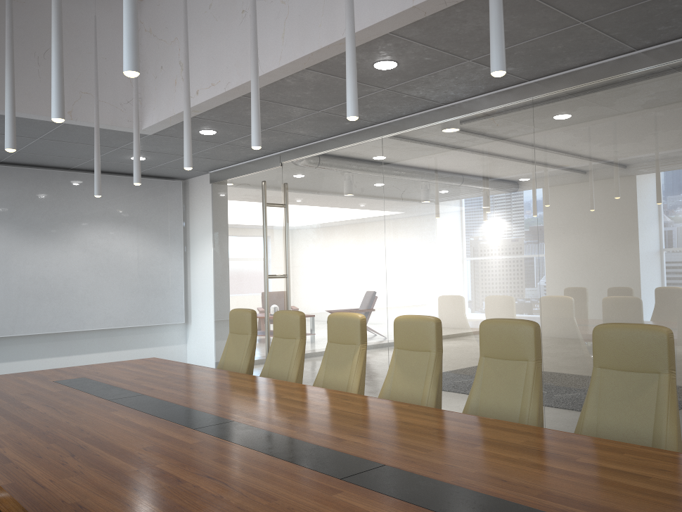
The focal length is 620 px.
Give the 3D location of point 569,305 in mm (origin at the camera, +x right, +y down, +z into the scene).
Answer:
(2057, 447, 5623)

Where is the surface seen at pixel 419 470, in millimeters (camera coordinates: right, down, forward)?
(328, 896, 2610)

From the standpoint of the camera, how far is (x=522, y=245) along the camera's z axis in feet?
19.6

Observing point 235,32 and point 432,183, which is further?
point 432,183

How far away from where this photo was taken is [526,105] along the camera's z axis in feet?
19.5

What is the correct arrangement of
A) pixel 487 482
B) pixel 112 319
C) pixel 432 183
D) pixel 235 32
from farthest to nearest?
1. pixel 112 319
2. pixel 432 183
3. pixel 235 32
4. pixel 487 482

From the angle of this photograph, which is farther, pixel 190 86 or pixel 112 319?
pixel 112 319

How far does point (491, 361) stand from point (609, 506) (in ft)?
6.54

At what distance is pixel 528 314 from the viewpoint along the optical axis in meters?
5.93

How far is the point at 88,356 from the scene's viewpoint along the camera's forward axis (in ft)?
32.5

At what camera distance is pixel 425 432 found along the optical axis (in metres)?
3.23

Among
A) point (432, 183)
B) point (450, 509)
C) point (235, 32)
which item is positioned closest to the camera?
point (450, 509)

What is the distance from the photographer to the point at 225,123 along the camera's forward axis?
7165 millimetres

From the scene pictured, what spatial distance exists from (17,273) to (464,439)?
8.07 metres

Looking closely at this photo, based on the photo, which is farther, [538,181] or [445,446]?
[538,181]

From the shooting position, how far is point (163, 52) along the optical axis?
689 centimetres

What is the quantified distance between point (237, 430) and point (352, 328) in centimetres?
192

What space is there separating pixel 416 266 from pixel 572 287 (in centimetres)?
186

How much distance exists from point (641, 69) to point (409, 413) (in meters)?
3.53

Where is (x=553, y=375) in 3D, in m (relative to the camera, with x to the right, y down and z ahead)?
(1.96, 1.10, 5.73)

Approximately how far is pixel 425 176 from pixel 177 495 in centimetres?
510

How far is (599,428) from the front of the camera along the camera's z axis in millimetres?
3491

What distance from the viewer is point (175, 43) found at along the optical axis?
6.67 meters
